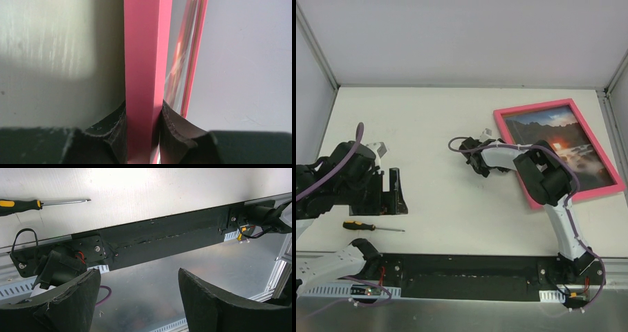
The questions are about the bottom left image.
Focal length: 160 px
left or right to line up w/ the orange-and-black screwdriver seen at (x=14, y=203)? Left.
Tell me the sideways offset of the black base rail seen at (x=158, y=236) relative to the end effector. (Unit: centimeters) Right: 5 centimeters.
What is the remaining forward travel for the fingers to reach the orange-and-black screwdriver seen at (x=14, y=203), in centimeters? 17 centimeters.
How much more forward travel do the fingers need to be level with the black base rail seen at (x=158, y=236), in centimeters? 24 centimeters.
